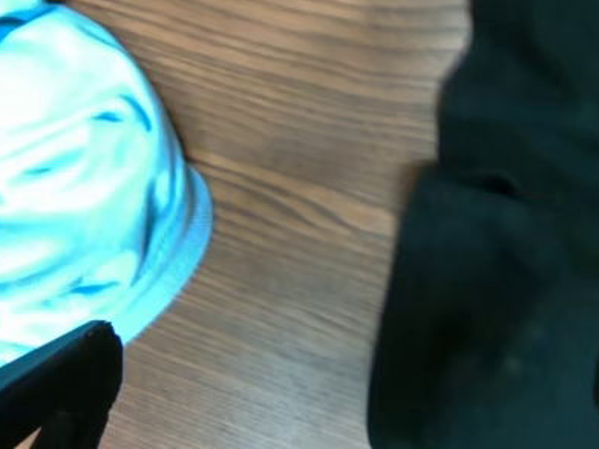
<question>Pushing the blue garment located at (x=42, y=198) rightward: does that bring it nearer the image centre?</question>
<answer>yes</answer>
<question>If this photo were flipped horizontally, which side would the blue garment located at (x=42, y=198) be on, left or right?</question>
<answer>right</answer>
